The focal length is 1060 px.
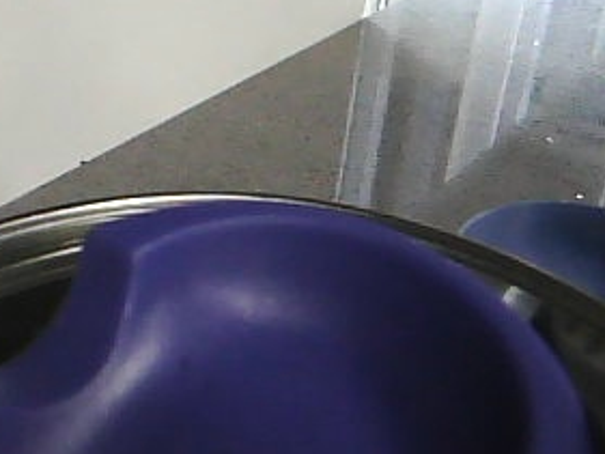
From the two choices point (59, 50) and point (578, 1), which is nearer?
point (59, 50)

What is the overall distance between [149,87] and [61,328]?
0.592 m

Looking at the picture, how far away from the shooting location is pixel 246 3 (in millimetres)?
734

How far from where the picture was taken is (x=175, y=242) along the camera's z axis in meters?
0.103

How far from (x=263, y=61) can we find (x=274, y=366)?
70.5 cm

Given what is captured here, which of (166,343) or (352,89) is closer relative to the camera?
(166,343)

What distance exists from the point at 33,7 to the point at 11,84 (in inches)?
1.74

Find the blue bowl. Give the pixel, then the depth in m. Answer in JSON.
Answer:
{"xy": [588, 248], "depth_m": 0.574}

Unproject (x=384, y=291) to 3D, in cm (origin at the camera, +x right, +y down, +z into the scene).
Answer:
(0.8, 0.6, 10.4)

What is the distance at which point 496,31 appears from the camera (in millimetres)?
916

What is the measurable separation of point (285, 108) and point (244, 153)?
0.075m

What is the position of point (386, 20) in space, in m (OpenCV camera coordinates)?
(0.073, -0.177, 0.904)

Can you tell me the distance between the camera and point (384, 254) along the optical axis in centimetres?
10.5

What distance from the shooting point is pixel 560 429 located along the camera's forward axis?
0.305 ft

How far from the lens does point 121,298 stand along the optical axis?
98mm

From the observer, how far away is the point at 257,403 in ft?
0.321

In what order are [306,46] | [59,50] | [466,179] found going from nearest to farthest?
[59,50], [466,179], [306,46]

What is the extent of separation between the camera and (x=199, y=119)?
713 millimetres
